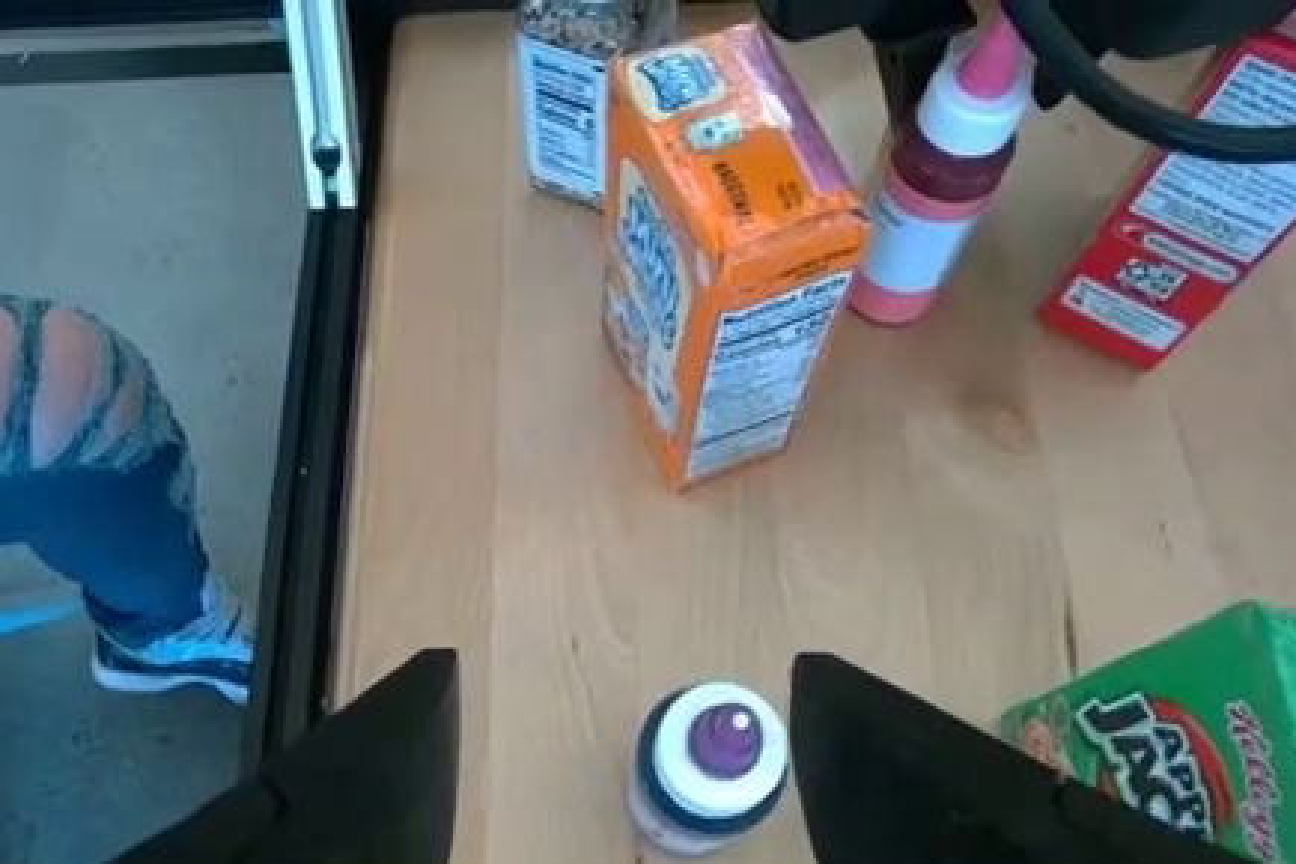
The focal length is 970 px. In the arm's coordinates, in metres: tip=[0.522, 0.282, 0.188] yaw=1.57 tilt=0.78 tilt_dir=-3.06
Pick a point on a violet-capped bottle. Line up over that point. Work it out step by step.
Violet-capped bottle: at (713, 758)
Where the gripper would land: (633, 857)
Error right in the picture ≈ 0.016 m
Error up in the picture ≈ 0.011 m
Picture right, in the arm's axes = (cos(yaw), sin(yaw)) = (cos(1.57), sin(1.57)) = (0.001, 1.000)
Picture up, in the arm's axes = (-sin(yaw), cos(yaw)) = (-1.000, 0.001)
Move = error right × picture right + error up × picture up = 0.016 × (0.001, 1.000) + 0.011 × (-1.000, 0.001) = (-0.011, 0.016) m
Goal = tip + move = (0.522, 0.282) + (-0.011, 0.016) = (0.511, 0.298) m
Distance to move = √((-0.011)² + 0.016²) = 0.019 m
Lined up already (within 0.02 m)? 0.019 < 0.02, so yes
